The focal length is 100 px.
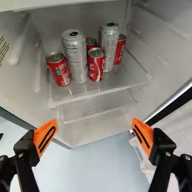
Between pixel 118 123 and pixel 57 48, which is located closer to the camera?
pixel 57 48

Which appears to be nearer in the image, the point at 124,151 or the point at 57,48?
the point at 57,48

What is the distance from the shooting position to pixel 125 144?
0.573 meters

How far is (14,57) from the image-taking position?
0.173 meters

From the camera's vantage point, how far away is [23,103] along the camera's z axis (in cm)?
17.7

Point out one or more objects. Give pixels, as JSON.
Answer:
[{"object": "clear shelf", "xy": [100, 89]}]

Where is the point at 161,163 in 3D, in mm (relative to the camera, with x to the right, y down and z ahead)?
(66, 69, 94)

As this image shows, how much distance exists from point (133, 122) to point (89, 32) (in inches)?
16.37

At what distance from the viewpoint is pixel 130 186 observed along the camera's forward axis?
1.482 ft

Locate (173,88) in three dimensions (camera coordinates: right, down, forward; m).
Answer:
(0.250, -0.022, 0.310)

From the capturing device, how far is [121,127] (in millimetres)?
642

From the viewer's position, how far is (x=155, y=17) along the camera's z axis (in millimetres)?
307

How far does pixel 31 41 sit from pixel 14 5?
18.4 centimetres

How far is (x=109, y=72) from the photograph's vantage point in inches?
16.59

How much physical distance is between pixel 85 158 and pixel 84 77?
45.7 centimetres

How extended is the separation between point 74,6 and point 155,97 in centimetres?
45.7

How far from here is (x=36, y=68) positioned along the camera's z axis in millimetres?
283

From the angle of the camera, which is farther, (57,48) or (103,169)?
(103,169)
